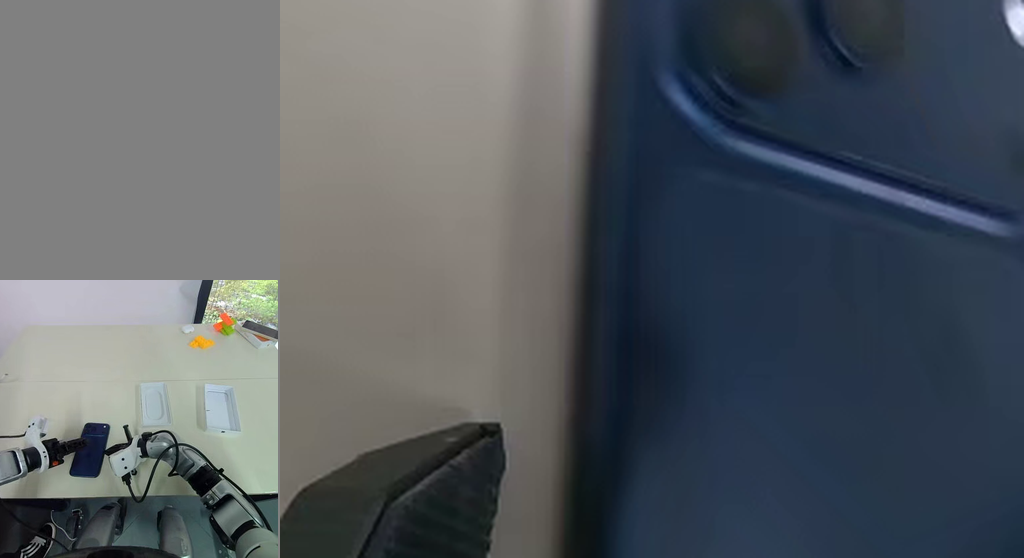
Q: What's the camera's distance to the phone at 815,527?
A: 4.7 inches
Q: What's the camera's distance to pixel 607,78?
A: 4.7 inches
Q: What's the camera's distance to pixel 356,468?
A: 3.5 inches
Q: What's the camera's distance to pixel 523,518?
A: 4.2 inches
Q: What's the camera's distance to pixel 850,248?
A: 5.1 inches
